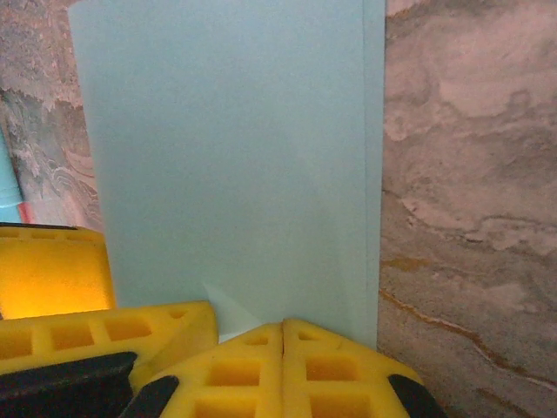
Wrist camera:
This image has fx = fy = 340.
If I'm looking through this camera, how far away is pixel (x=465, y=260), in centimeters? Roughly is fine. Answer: Around 6 cm
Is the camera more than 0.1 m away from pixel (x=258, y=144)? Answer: No
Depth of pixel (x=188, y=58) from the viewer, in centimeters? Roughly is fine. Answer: Around 9 cm
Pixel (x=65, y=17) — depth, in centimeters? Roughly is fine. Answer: Around 15 cm
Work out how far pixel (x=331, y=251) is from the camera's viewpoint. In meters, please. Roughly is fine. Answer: Around 0.08 m
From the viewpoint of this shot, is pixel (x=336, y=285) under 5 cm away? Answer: No
